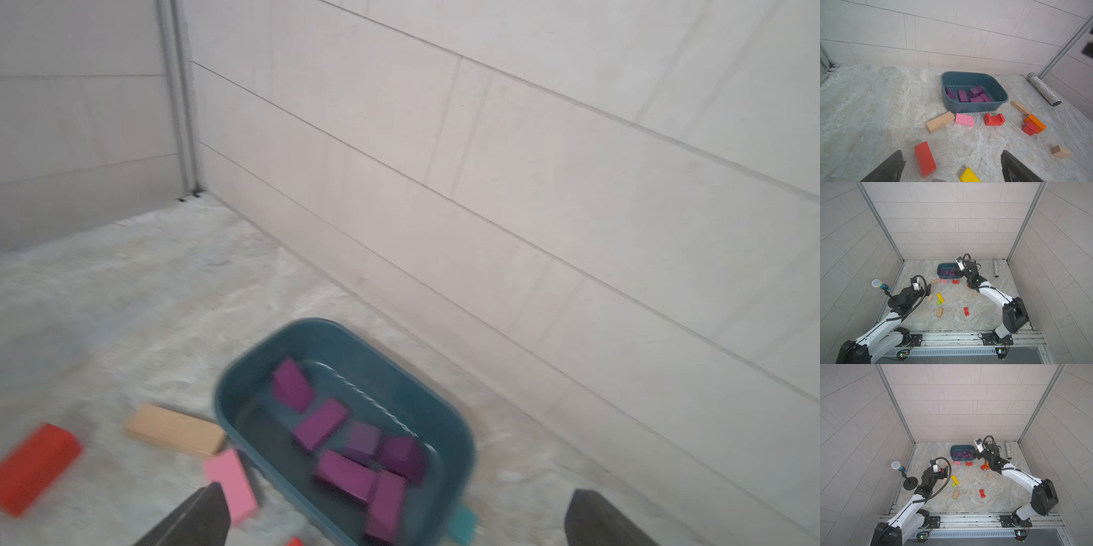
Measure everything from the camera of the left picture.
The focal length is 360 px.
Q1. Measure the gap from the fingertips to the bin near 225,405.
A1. 32.7 centimetres away.

